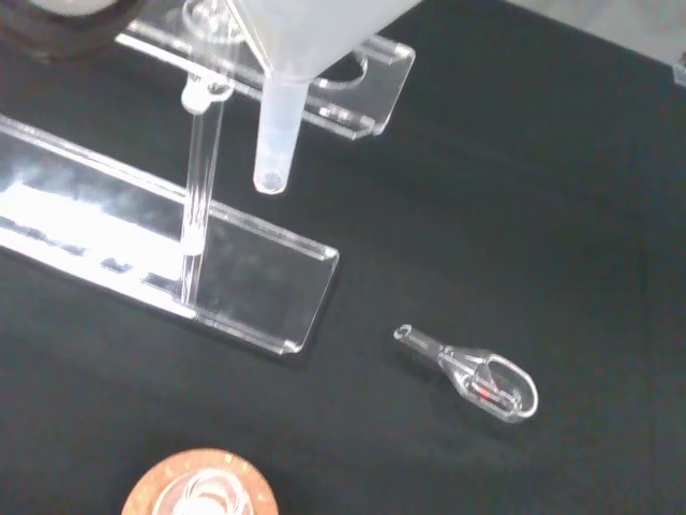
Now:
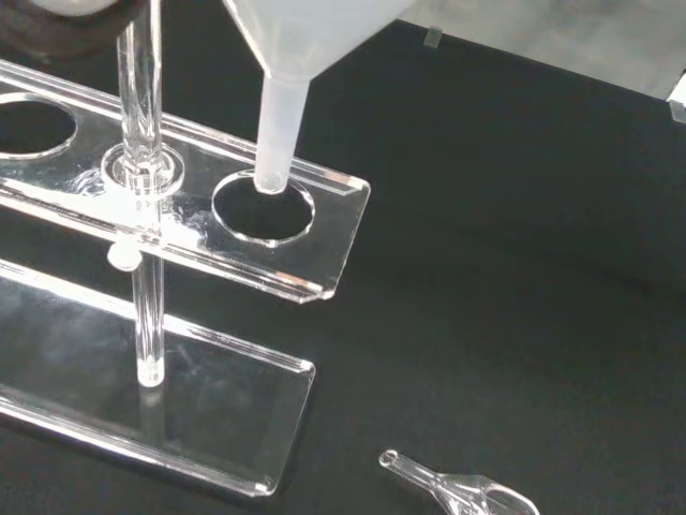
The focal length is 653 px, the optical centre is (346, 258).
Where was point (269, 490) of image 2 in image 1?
[296, 348]
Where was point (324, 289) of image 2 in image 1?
[375, 123]
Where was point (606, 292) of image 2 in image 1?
[605, 221]
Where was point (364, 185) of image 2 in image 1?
[409, 54]
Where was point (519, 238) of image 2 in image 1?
[528, 169]
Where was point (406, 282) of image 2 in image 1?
[423, 195]
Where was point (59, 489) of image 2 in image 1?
[109, 329]
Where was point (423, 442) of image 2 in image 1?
[433, 326]
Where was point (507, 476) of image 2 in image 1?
[507, 360]
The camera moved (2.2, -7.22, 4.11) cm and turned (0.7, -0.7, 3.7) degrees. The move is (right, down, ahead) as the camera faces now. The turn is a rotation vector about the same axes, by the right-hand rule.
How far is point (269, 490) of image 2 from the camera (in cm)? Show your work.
In image 1: (296, 348)
Lens distortion: small
Without the rotation = (296, 348) rotated by (-0.7, 0.7, -3.7) degrees = (310, 359)
Shift in y = 359 - 490 = -131 px
Pixels from centre = 359 - 258 = 101 px
Depth = (focal length × move down - pixels from centre × move ahead) / shift = (653 × (-7.22) - 101 × 4.11) / (-131) = (-4714.66 - 415.11) / (-131) = -5129.77 / (-131) = 39.2 cm
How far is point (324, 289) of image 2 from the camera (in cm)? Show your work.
In image 1: (375, 123)
Lens distortion: small
Without the rotation = (375, 123) rotated by (-0.7, 0.7, -3.7) degrees = (374, 129)
Shift in y = 129 - 289 = -160 px
Pixels from centre = 129 - 258 = -129 px
Depth = (focal length × move down - pixels from centre × move ahead) / shift = (653 × (-7.22) - (-129) × 4.11) / (-160) = (-4714.66 - (-530.19)) / (-160) = -4184.47 / (-160) = 26.2 cm
